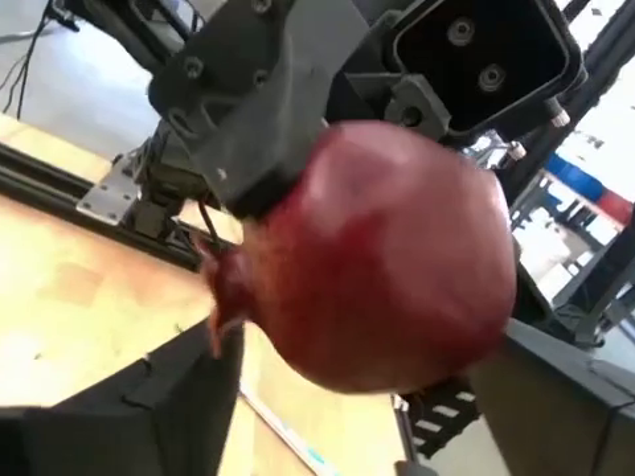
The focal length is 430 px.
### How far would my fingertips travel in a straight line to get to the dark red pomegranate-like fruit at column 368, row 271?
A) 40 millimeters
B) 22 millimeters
A) 40 millimeters

